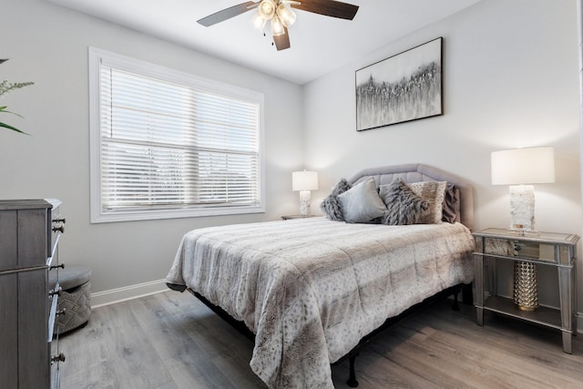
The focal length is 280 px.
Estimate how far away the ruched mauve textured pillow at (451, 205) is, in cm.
269.1
